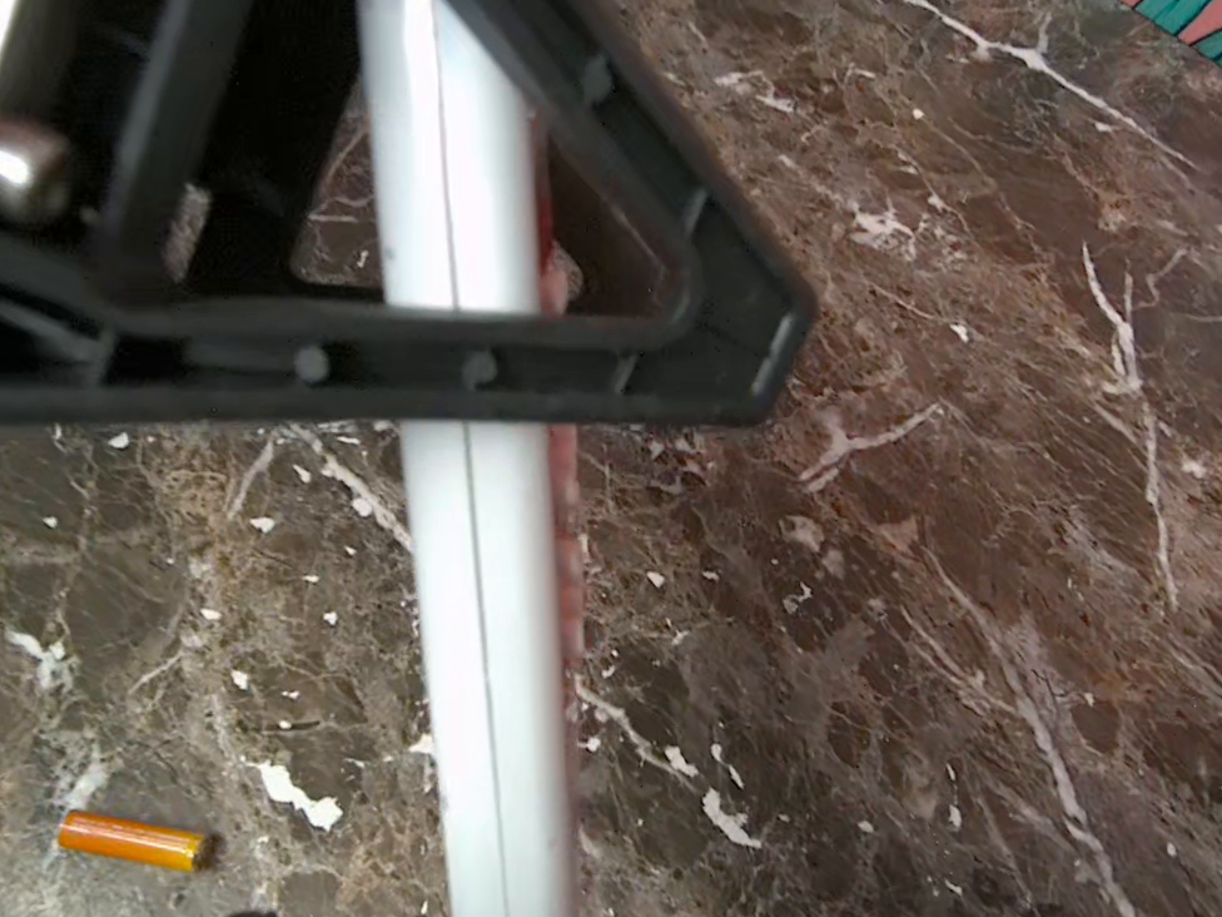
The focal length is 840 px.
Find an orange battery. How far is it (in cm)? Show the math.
Pixel: (103, 836)
Edges: (60, 827), (206, 855)
Apparent size = √((206 - 60)² + (855 - 827)²) = 149 px
Physical size ≈ 4.5 cm
Depth = focal length × physical size / apparent size = 840 × 4.5 / 149 = 25.4 cm
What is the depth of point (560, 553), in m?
0.097
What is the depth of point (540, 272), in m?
0.086
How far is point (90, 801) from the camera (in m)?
0.263
